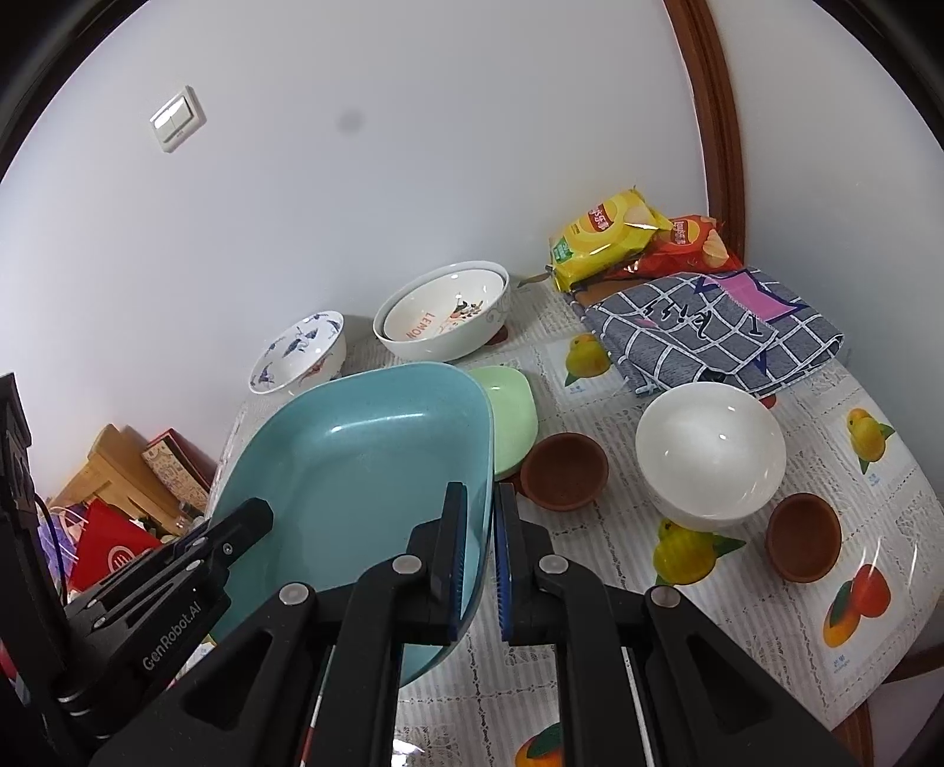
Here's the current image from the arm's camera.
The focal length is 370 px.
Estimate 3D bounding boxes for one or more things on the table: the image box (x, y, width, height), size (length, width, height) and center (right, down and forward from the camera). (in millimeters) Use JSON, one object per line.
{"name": "white bowl", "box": [635, 382, 151, 150], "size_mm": [122, 118, 59], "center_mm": [186, 61, 236]}
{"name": "small brown clay bowl", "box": [520, 432, 88, 80], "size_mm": [70, 62, 28], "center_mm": [79, 79, 293]}

